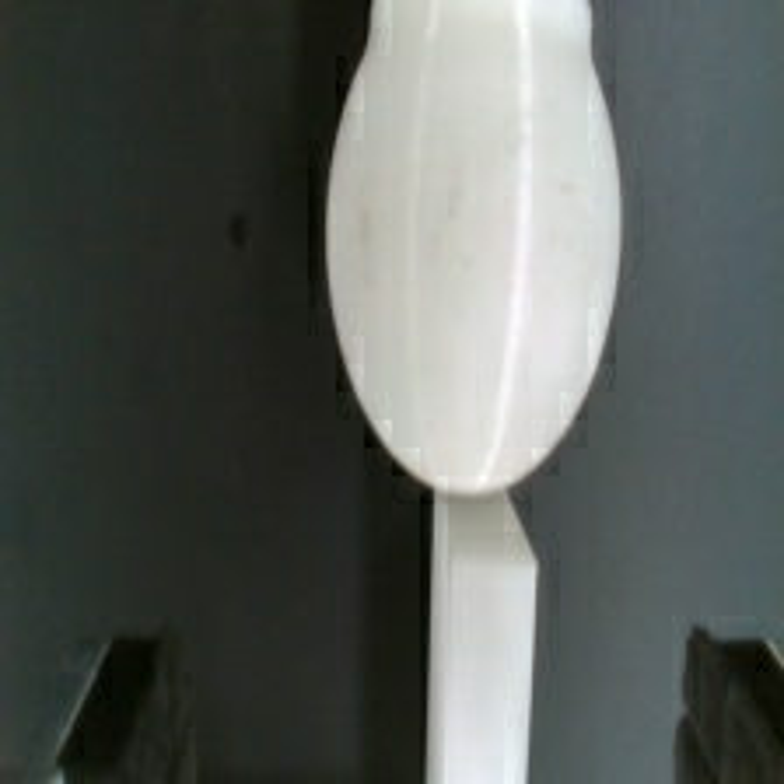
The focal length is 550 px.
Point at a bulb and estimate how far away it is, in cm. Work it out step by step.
Position in the image: (484, 246)
Edge pixels: (327, 248), (617, 248)
Size in the image = 617 - 327 = 290 px
Physical size ~ 5.6 cm
Distance = focal length * physical size / size in the image = 550 * 5.6 / 290 = 10.6 cm
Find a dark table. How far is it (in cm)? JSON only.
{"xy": [141, 351], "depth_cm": 15.0}
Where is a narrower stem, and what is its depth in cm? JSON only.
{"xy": [481, 631], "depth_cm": 13.3}
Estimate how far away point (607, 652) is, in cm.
17.1
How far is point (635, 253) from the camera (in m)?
0.15
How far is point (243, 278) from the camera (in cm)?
14.9
